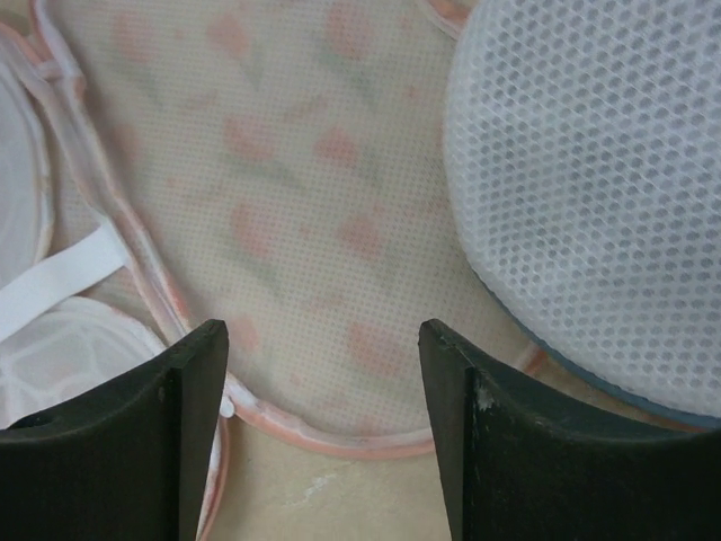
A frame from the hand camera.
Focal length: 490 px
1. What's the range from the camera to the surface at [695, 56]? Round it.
Seen from the camera, the surface at [695, 56] lies at a depth of 13 centimeters.
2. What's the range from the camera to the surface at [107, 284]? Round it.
Seen from the camera, the surface at [107, 284] lies at a depth of 23 centimeters.
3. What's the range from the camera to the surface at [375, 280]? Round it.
Seen from the camera, the surface at [375, 280] lies at a depth of 23 centimeters.
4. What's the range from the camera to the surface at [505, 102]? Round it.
Seen from the camera, the surface at [505, 102] lies at a depth of 16 centimeters.
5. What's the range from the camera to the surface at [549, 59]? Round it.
Seen from the camera, the surface at [549, 59] lies at a depth of 15 centimeters.
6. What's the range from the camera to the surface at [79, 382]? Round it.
Seen from the camera, the surface at [79, 382] lies at a depth of 24 centimeters.
